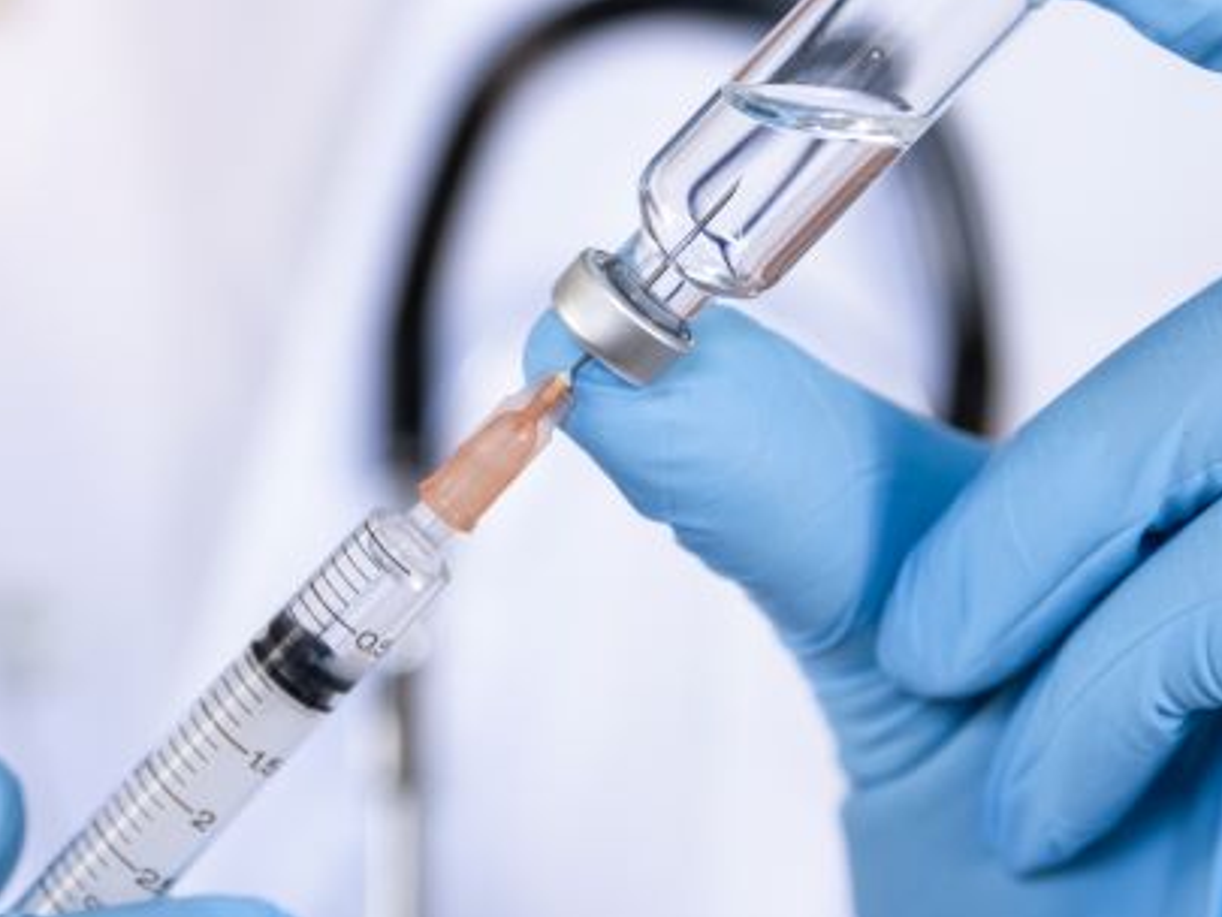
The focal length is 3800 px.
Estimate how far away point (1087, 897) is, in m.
0.399
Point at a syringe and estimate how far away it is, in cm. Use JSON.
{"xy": [294, 674], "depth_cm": 37.7}
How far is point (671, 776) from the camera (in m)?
0.497
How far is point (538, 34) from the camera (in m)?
0.478
